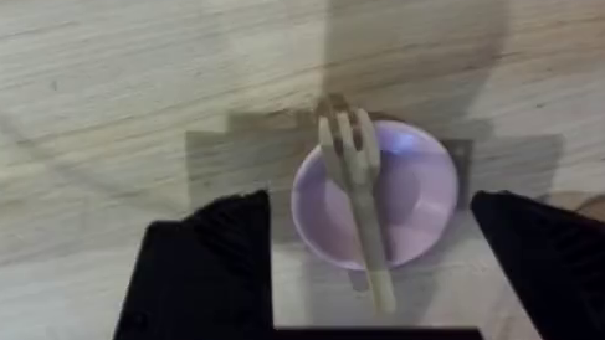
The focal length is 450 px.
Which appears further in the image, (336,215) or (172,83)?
(336,215)

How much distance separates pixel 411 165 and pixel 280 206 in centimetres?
6.7

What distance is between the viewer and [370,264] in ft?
0.749

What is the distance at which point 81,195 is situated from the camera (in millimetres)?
219

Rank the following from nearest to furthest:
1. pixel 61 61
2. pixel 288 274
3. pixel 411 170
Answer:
pixel 61 61 → pixel 411 170 → pixel 288 274

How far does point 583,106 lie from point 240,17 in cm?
16.3

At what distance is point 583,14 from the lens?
203 mm

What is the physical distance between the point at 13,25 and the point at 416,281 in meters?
0.234

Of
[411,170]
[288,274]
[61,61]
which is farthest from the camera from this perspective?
[288,274]

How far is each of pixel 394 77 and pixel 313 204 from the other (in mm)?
70

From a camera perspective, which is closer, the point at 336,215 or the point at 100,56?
the point at 100,56

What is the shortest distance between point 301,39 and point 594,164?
0.515ft

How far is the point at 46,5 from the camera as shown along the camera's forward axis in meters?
0.183

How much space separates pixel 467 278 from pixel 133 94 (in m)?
0.199

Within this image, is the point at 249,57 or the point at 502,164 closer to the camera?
the point at 249,57

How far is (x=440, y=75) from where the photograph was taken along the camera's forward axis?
0.684ft

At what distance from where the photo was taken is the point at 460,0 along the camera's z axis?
196 millimetres

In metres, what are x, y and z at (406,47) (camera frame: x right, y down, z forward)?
(0.045, -0.054, 0.202)

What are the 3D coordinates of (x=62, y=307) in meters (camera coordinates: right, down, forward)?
(-0.135, 0.077, 0.246)

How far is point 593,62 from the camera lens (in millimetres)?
212

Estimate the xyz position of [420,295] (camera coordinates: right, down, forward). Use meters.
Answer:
(0.066, 0.071, 0.259)

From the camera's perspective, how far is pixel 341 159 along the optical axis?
0.658 ft

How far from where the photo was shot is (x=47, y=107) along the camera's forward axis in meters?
0.200
